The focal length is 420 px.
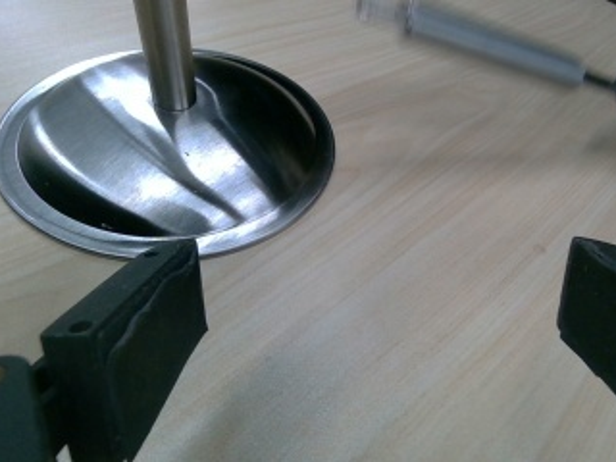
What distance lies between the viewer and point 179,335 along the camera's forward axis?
0.086 metres

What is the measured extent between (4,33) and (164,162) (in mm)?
139

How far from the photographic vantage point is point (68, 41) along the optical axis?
242 mm

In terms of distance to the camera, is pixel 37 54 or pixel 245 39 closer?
pixel 37 54

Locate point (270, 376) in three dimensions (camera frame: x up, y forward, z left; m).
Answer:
(-0.048, 0.139, 0.012)

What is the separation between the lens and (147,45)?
0.544ft

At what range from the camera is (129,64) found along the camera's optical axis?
223 millimetres

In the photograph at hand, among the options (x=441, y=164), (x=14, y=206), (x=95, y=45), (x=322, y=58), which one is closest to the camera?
(x=14, y=206)

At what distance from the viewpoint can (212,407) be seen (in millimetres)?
132

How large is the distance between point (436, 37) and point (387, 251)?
103mm

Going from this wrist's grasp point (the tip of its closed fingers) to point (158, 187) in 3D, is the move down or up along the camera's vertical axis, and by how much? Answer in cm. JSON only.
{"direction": "up", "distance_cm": 2.5}

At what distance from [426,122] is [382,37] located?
96 mm

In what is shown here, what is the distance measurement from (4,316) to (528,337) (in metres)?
0.186

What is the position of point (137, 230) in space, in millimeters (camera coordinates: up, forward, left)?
(0, 165, 65)

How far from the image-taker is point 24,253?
0.517ft

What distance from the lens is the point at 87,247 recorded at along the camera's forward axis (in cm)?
15.9

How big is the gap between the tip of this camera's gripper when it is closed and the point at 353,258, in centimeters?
6.1

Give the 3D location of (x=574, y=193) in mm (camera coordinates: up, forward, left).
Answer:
(21, 217, -146)

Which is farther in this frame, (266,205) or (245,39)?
(245,39)

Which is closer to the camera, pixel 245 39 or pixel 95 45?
pixel 95 45

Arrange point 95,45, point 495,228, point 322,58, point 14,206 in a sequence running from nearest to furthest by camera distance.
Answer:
point 14,206
point 495,228
point 95,45
point 322,58

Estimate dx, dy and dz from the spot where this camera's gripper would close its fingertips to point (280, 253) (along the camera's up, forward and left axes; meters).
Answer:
(-0.001, 0.058, 0.030)

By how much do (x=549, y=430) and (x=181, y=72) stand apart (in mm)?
194

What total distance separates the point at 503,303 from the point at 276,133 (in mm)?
130

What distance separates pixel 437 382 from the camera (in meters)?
0.144

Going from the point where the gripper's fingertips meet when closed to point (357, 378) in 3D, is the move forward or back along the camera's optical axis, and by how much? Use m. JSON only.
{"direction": "forward", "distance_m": 0.029}

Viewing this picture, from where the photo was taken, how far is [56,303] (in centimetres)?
14.7
